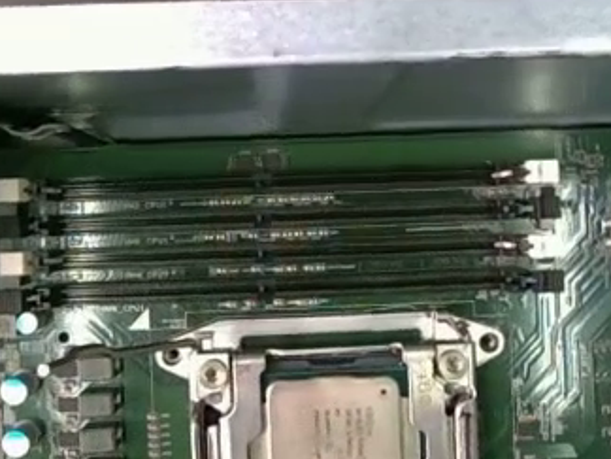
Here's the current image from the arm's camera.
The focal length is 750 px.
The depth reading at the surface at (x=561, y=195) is 226 mm.
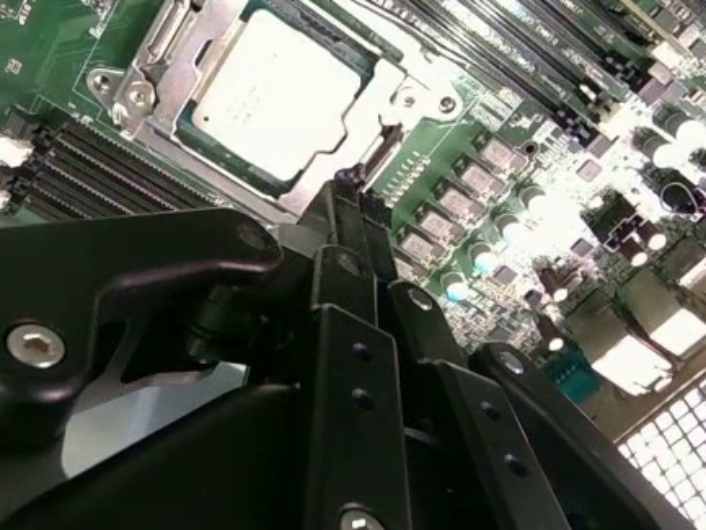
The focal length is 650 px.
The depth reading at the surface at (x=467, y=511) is 82 mm.
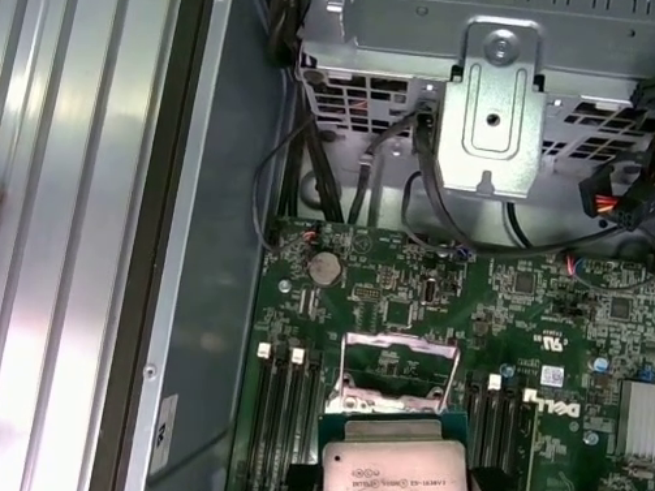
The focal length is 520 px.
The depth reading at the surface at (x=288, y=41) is 268 mm.
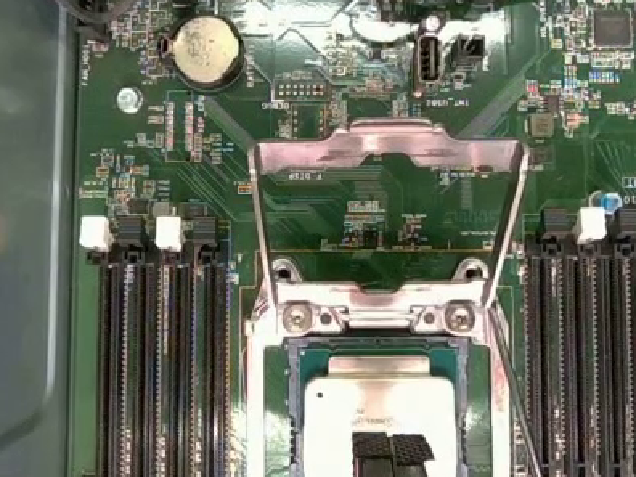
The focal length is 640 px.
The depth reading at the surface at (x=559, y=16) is 186 mm.
